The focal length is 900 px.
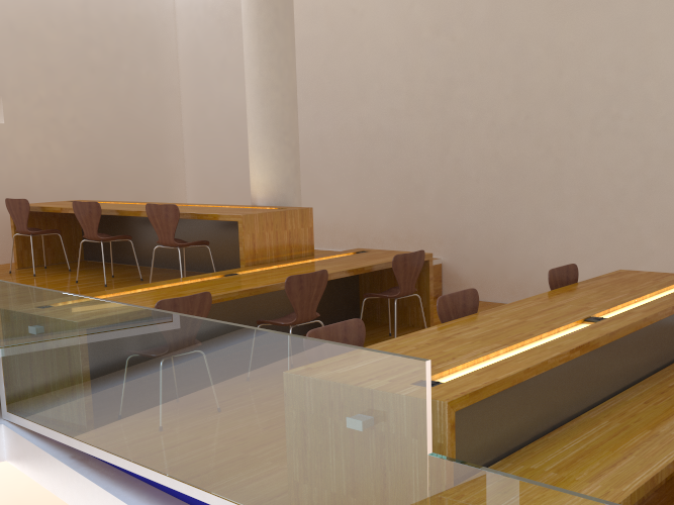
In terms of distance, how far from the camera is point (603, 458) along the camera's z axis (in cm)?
327

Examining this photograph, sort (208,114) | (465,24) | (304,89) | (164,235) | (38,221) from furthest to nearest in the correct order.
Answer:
(208,114), (304,89), (38,221), (465,24), (164,235)

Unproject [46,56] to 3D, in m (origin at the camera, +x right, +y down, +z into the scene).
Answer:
(-2.95, -1.99, 9.40)

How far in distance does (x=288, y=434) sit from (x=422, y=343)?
782 millimetres

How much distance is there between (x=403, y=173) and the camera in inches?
343

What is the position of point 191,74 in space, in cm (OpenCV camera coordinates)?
(-167, -205, 1054)

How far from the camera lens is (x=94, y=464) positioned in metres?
4.69

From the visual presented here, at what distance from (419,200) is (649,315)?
442cm

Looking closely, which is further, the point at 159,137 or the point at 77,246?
the point at 159,137

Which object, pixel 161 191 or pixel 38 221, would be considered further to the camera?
pixel 161 191

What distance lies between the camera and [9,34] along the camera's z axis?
29.8ft

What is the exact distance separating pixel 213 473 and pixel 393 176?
5363mm

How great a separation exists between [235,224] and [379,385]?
15.7ft

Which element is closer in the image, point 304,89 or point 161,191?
point 304,89

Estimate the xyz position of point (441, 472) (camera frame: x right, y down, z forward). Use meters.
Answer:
(0.34, 0.72, 2.89)

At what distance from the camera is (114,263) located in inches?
350

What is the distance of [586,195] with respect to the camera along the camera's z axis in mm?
7482

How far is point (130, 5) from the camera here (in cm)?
1013

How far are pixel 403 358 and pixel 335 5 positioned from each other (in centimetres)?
669

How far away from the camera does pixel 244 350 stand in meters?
3.57

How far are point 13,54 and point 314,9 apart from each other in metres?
3.01

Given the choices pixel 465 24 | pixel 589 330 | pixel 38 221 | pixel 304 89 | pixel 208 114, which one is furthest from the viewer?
pixel 208 114

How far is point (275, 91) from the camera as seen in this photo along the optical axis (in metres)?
7.41
